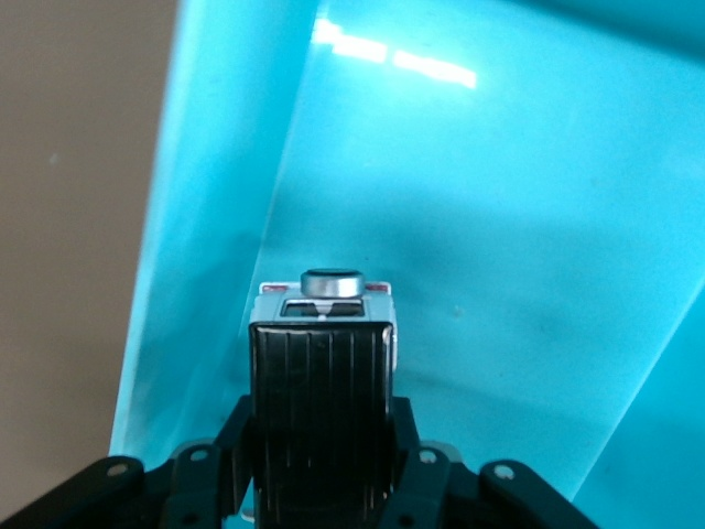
What's the distance to the surface at [574, 187] from the camera position, in inches?
8.0 inches
If you measured straight from the surface at [430, 287] to the surface at [562, 109] with a ruler, what would you get, in inches?
4.1 inches
At what distance from the camera does the surface at [292, 209] appear, in inches?
8.5 inches
